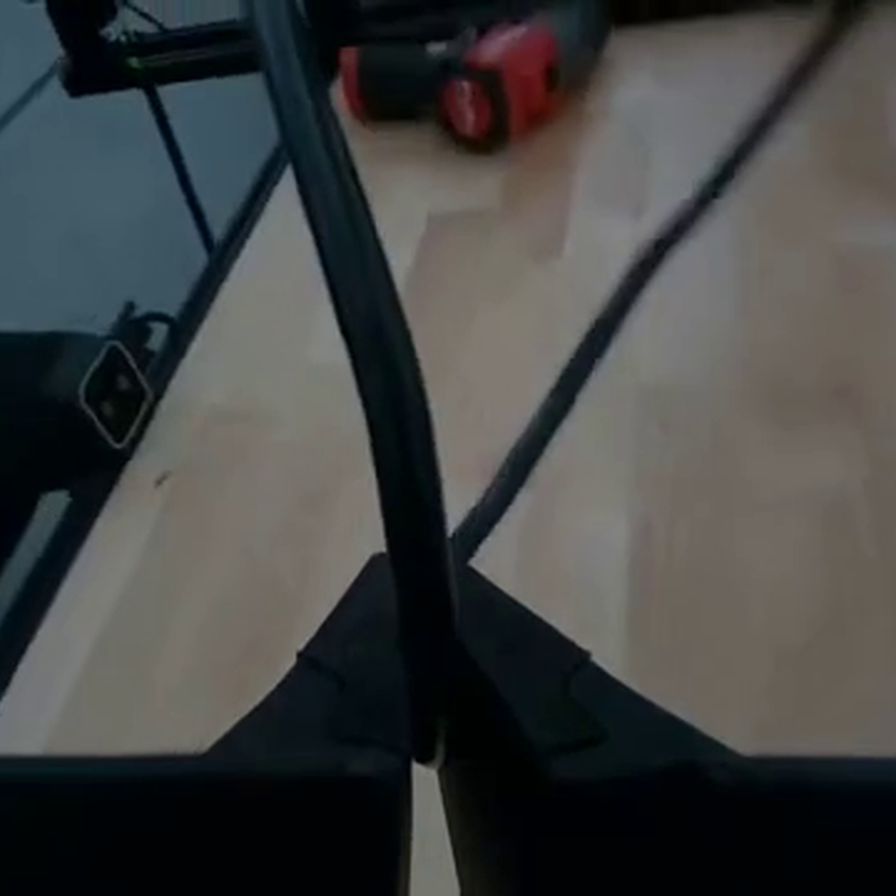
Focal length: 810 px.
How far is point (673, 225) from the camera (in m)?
0.435
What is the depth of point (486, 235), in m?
0.467
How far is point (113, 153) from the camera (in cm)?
231.7
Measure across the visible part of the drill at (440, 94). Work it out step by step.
True size ≈ 16.8 cm
Edge pixels: (353, 114), (596, 60)
Apparent size = √((596 - 353)² + (114 - 60)²) = 249 px
